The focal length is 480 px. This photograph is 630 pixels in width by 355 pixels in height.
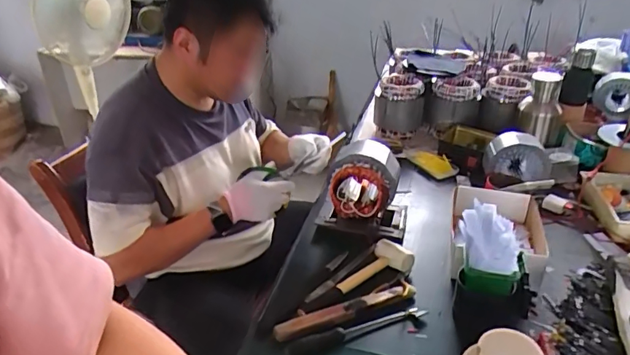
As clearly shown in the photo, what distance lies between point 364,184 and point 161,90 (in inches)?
18.27

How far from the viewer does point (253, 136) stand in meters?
1.154

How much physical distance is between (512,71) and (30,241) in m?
1.319

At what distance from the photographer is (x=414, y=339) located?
2.684ft

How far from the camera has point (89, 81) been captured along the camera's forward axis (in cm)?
202.8

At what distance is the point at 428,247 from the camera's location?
103.2cm

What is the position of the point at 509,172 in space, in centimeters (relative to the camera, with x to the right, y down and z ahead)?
(47.3, -1.1, 116.4)

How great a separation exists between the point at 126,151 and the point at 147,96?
118 mm

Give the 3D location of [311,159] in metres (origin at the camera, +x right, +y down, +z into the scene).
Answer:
(-0.007, -0.036, 0.979)

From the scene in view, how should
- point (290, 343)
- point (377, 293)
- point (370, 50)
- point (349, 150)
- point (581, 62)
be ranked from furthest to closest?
point (370, 50), point (581, 62), point (349, 150), point (377, 293), point (290, 343)

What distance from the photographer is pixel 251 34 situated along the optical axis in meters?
0.883

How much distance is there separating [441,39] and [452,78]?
361mm

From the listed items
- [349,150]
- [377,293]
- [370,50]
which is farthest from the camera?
[370,50]

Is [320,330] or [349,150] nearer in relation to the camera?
[320,330]

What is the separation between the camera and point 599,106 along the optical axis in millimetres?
1433

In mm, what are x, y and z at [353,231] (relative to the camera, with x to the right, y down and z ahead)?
(84, 117, 1047)

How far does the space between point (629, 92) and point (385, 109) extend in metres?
0.702

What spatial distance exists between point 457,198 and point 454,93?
346 millimetres

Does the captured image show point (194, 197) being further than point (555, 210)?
No

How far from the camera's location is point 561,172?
115.6 cm

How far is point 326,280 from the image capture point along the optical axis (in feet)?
2.999

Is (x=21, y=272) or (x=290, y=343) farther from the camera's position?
(x=290, y=343)

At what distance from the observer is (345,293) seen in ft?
2.920
